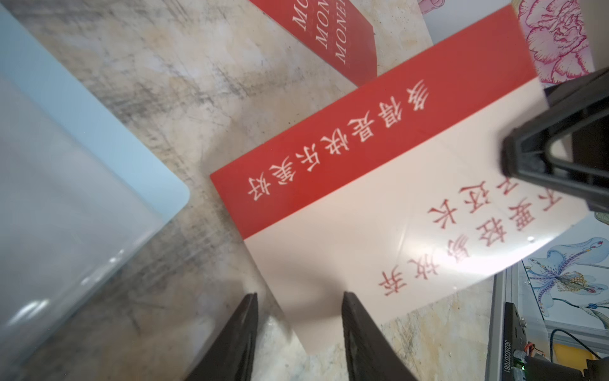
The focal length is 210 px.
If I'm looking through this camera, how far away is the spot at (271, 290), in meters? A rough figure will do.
0.10 m or so.

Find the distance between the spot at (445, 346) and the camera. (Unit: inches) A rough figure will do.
Its depth is about 8 in.

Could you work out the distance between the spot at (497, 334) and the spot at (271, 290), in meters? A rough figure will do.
0.38 m or so.

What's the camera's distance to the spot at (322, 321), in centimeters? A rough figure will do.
Somewhere near 10 cm.

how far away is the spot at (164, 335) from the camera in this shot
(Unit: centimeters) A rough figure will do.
Roughly 8 cm from the viewpoint.

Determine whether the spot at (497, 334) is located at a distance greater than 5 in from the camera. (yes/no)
Yes.

